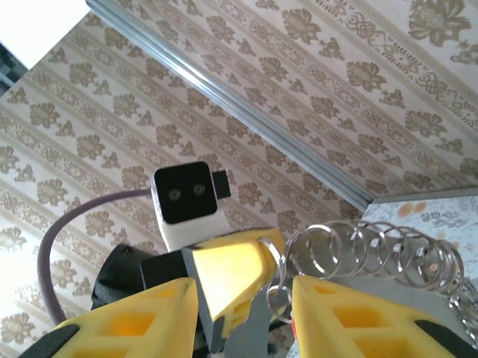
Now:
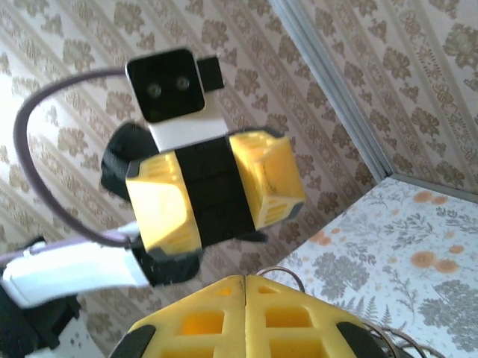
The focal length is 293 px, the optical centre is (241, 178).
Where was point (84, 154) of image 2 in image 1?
[75, 282]
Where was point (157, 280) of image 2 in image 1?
moved
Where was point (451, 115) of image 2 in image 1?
[387, 130]
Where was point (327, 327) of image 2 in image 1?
on the gripper
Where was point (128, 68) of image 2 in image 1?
moved
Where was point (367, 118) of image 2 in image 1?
[327, 159]
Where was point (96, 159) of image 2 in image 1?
[88, 284]
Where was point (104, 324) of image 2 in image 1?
out of view
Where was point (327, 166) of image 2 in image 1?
[310, 214]
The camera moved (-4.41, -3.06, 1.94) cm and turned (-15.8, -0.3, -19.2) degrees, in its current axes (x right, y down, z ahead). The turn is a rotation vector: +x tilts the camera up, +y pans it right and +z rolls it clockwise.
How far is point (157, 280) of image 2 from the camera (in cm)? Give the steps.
Match in image 1: it moved, so can't triangulate
Depth by eye ≈ 29.2 cm
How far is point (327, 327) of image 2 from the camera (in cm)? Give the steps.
Match in image 1: it moves with the camera, so can't triangulate
Depth by eye ≈ 6.1 cm
